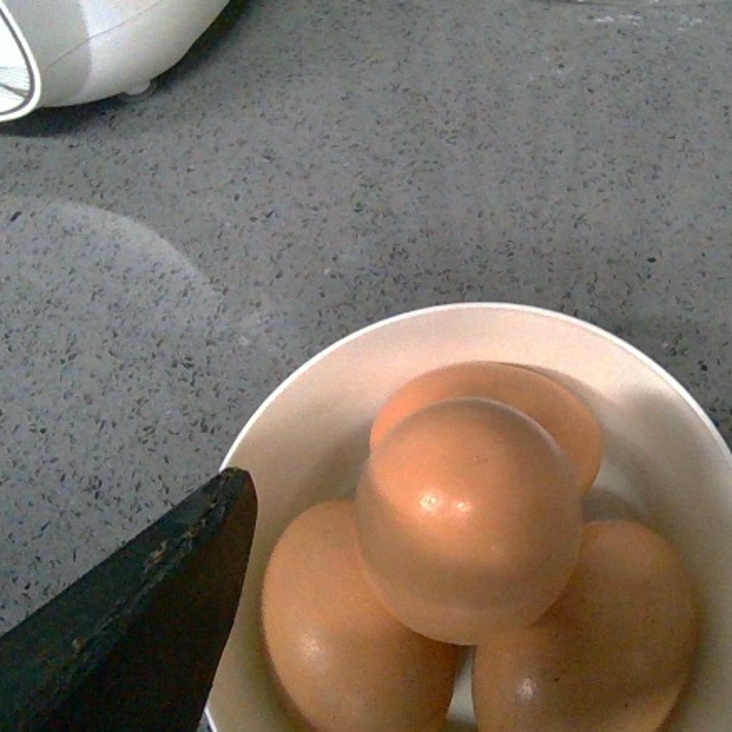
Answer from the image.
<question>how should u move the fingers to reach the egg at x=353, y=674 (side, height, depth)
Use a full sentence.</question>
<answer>The displacement from the fingertips to the egg at x=353, y=674 in the end-effector frame is 2.8 cm to the left, 5.1 cm down and 0.3 cm forward.</answer>
